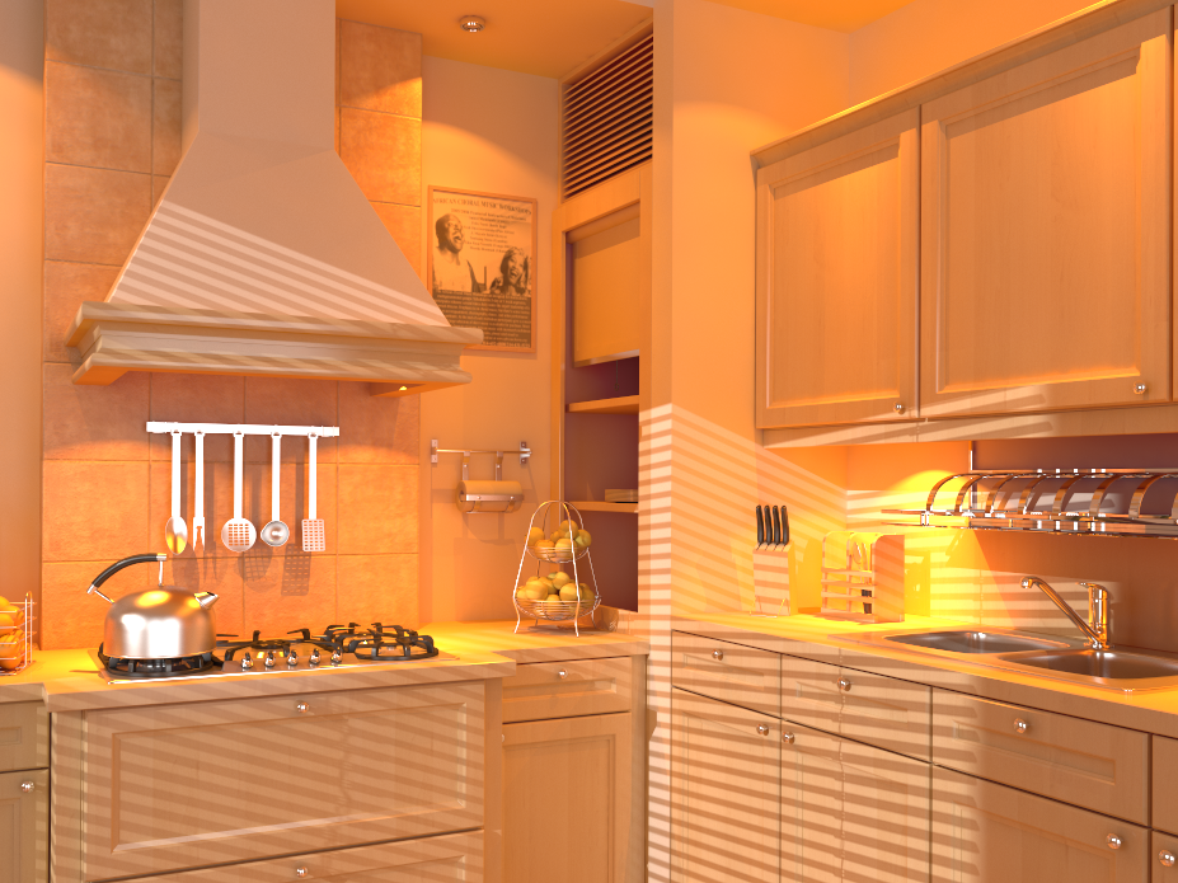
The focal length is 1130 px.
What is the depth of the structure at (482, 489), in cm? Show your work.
Edges: (432, 439), (519, 507)
Actual size ~ 33.8 cm
Apparent size = sqrt((519 - 432)**2 + (507 - 439)**2) = 110 px
Depth = focal length * actual size / apparent size = 1130 * 33.8 / 110 = 347.2 cm
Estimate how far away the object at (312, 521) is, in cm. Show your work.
Edges: (310, 433), (313, 552)
Actual size ~ 32.3 cm
Apparent size = sqrt((313 - 310)**2 + (552 - 433)**2) = 119 px
Depth = focal length * actual size / apparent size = 1130 * 32.3 / 119 = 306.7 cm
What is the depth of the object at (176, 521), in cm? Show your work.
Edges: (176, 430), (176, 555)
Actual size ~ 32.4 cm
Apparent size = 555 - 430 = 125 px
Depth = focal length * actual size / apparent size = 1130 * 32.4 / 125 = 292.9 cm
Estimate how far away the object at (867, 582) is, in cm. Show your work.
Edges: (862, 532), (862, 622)
Actual size ~ 23.5 cm
Apparent size = 622 - 532 = 90 px
Depth = focal length * actual size / apparent size = 1130 * 23.5 / 90 = 295.1 cm
